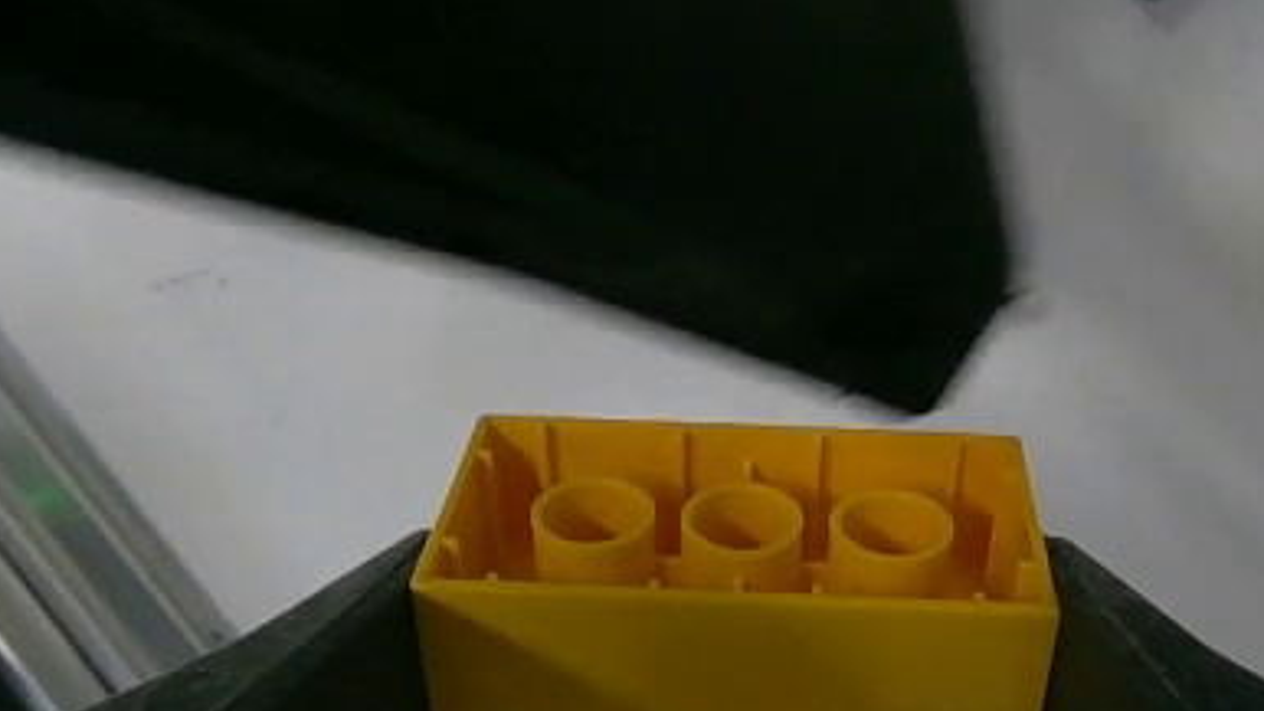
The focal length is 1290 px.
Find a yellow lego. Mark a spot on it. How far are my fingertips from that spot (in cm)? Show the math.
Where the fingertips would meet: at (737, 565), depth ≈ 14.9 cm
Yellow lego: at (623, 575), depth ≈ 13.0 cm
Forward = object depth − fingertip depth = 13.0 − 14.9 = -1.9 cm
Right of the fingertips ≈ -1.1 cm
Down from the fingertips ≈ -0.1 cm
Distance = √(forward² + right² + down²) = √((-1.9)² + (-1.1)² + (-0.1)²) = 2.2 cm
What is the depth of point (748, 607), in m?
0.125
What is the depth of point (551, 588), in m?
0.126
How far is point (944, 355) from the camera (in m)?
0.078
